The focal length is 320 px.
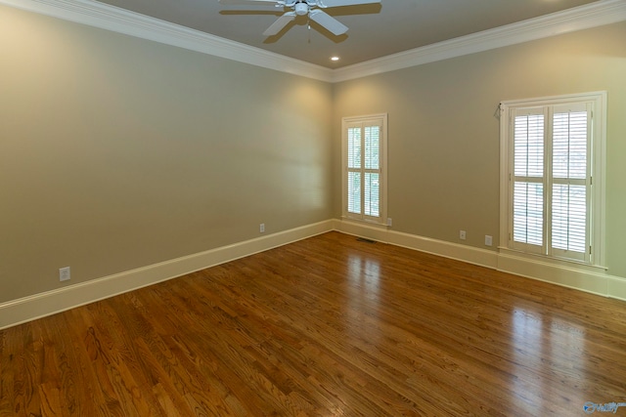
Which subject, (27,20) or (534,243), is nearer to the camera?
(27,20)

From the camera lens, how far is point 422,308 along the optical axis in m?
3.11

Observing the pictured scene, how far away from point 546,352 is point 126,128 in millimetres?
4366

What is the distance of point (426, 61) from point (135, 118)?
3.85 meters

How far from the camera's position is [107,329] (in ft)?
9.14

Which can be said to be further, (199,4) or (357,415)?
(199,4)

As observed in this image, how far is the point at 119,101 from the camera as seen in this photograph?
3.35 metres

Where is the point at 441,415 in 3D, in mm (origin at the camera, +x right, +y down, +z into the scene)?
(745, 1201, 1842)

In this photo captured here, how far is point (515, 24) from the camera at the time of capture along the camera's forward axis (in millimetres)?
3604

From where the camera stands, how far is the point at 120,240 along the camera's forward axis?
137 inches

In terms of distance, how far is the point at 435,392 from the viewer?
6.65 feet

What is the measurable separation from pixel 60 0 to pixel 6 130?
1272 millimetres

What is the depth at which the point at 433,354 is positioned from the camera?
241 centimetres

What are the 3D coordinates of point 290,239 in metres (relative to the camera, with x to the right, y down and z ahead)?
(-0.38, 0.52, 5.32)

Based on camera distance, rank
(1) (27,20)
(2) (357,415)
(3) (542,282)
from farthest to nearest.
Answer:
1. (3) (542,282)
2. (1) (27,20)
3. (2) (357,415)

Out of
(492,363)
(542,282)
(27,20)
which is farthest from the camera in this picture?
(542,282)

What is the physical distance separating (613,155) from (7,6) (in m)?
5.76

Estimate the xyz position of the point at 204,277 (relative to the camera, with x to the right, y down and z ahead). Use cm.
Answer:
(-133, 85, 391)

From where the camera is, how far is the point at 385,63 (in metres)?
4.90

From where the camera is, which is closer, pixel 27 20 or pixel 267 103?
pixel 27 20

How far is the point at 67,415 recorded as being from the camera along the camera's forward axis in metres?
1.88

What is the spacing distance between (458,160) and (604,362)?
2725 millimetres

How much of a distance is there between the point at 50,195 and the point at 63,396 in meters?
1.88
